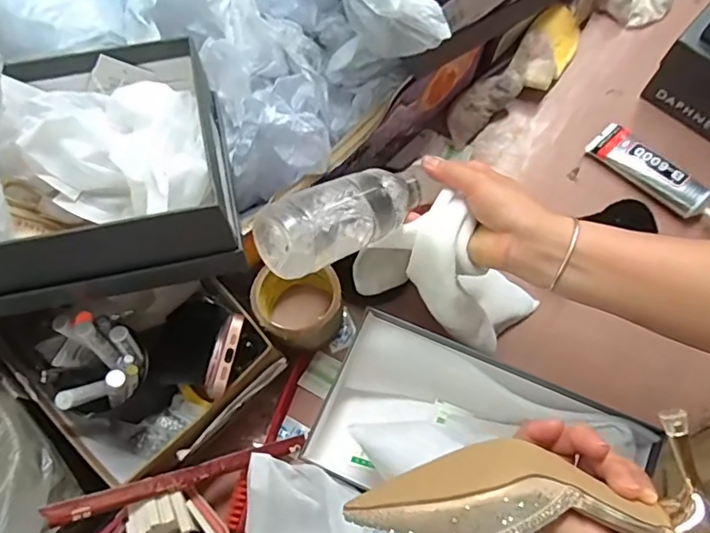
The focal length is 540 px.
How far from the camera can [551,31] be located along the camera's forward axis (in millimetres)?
702

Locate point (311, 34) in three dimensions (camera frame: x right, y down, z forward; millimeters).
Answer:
(-44, -234, 576)

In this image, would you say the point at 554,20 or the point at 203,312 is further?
the point at 554,20

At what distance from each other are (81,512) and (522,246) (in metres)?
0.412

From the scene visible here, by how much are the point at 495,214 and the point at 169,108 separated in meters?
0.260

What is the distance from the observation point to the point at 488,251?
44.2 cm

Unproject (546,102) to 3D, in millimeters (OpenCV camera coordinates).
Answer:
(242, -204, 705)

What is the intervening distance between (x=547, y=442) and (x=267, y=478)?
0.776ft

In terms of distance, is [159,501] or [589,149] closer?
[159,501]

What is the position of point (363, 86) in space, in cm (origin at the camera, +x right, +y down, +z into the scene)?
(0.9, -18.1, 57.3)

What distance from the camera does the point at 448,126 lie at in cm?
68.5

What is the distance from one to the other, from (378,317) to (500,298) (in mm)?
152

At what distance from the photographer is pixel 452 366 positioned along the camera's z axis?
1.713ft

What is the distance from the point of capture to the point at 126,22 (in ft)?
1.664

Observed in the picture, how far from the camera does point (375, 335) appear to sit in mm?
530

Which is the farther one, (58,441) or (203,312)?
(203,312)

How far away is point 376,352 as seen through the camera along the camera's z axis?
1.770 feet

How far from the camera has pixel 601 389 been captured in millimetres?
618

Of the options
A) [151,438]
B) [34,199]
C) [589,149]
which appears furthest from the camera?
[589,149]

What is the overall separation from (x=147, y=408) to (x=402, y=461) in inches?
10.60

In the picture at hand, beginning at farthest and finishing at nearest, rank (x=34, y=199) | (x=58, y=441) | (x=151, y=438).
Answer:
1. (x=151, y=438)
2. (x=58, y=441)
3. (x=34, y=199)

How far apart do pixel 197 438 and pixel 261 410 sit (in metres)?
0.099

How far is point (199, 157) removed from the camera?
15.51 inches
